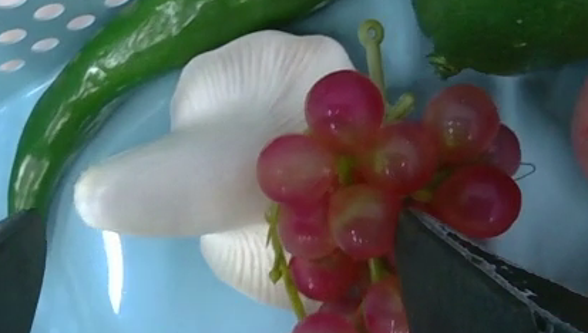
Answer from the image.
what depth is the point at 383,108 at
No need to be exact.
approx. 14 cm
Given the point at 338,83 and the point at 194,258, return the one farther from the camera.
the point at 194,258
how far between the point at 194,258 and the point at 157,204
No need to be exact.
approx. 4 cm
how far away is the point at 238,323 from the camera in this shot
No need to be exact.
approx. 20 cm
Could you work out the distance between the point at 338,83 and the point at 13,43? No need to be exact.
approx. 10 cm
From the camera, how far is the point at 13,43? No need to be exact.
approx. 18 cm
